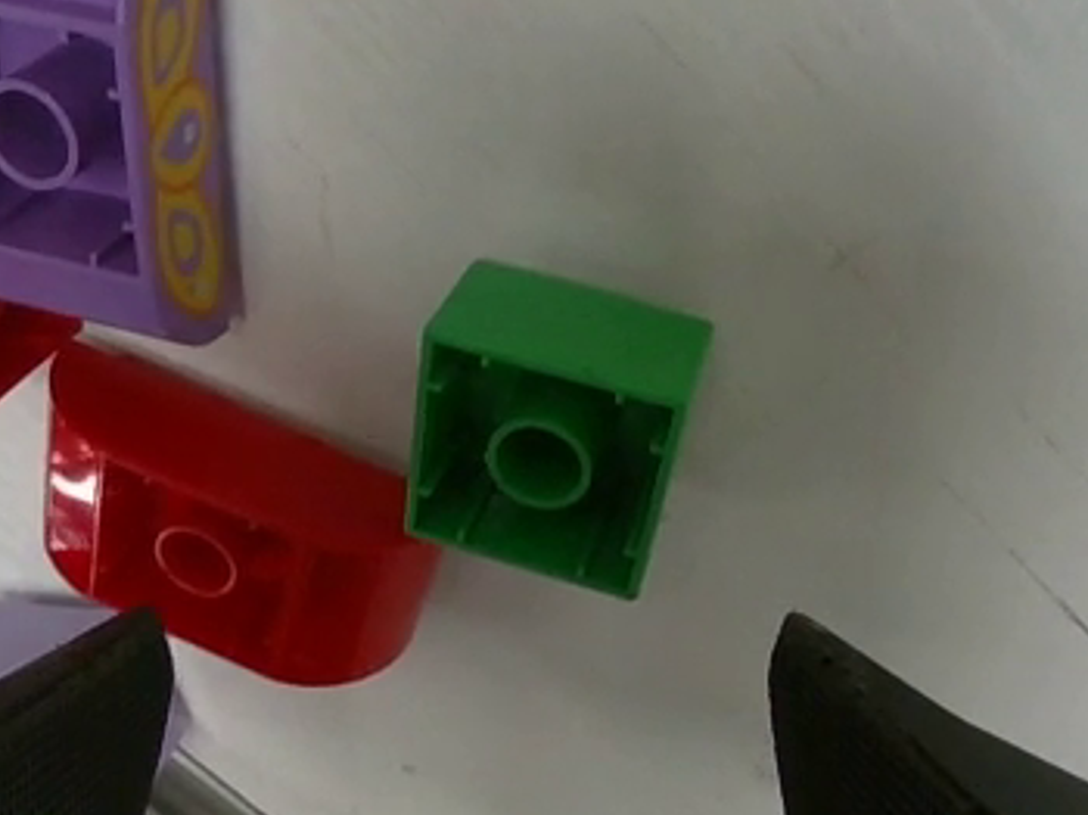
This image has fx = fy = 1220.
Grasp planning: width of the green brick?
31mm
